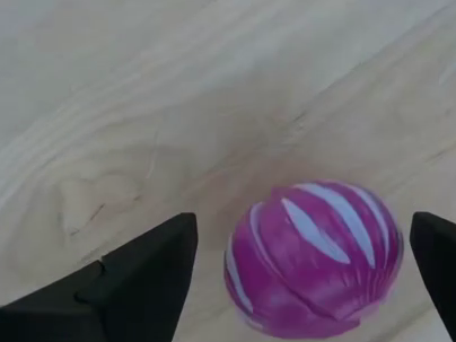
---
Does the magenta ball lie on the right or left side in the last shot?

right

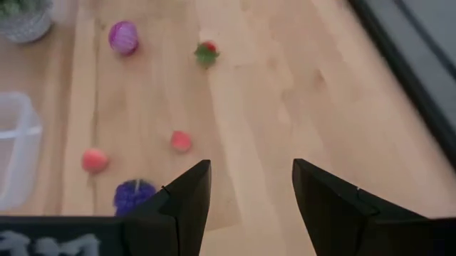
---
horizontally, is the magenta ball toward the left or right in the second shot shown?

left

